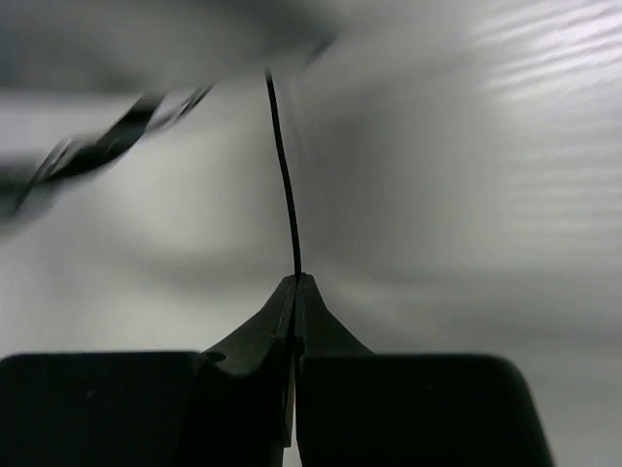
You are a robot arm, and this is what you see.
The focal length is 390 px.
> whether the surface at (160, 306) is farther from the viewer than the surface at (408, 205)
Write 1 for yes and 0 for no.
1
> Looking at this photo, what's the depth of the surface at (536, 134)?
Approx. 4.9 inches.
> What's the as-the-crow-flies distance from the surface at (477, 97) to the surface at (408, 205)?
Approx. 1.7 inches.
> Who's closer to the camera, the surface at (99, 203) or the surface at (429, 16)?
The surface at (429, 16).
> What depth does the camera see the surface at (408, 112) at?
Approx. 5.6 inches.
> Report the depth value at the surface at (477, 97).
Approx. 5.1 inches.
